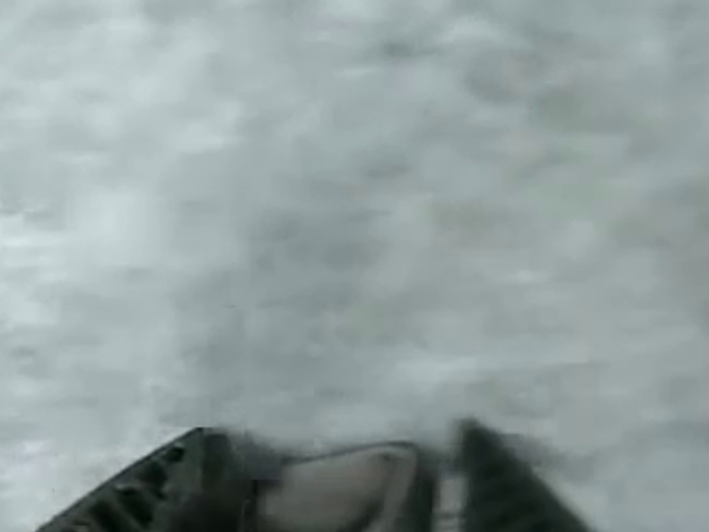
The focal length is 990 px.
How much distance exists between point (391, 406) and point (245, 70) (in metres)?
0.046

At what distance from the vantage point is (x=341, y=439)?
0.425 feet

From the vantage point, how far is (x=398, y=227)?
0.386ft

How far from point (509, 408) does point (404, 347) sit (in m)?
0.016

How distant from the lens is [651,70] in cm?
11.0

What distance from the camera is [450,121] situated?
0.113 metres

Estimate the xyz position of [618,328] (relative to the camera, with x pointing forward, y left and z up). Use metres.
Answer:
(0.122, -0.032, -0.008)

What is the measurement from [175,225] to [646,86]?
0.055 metres

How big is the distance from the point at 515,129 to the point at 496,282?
0.74 inches

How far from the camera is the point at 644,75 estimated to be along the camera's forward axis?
0.110 meters

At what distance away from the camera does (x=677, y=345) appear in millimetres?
123

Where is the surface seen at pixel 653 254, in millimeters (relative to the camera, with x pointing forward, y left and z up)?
(118, -35, 1)

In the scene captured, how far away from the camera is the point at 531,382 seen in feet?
0.412

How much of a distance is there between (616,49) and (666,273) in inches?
1.08

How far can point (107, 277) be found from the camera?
12.0 cm

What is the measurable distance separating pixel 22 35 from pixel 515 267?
0.062 meters

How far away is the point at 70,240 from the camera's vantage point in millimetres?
118

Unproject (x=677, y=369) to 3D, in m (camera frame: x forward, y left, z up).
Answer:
(0.124, -0.040, -0.013)
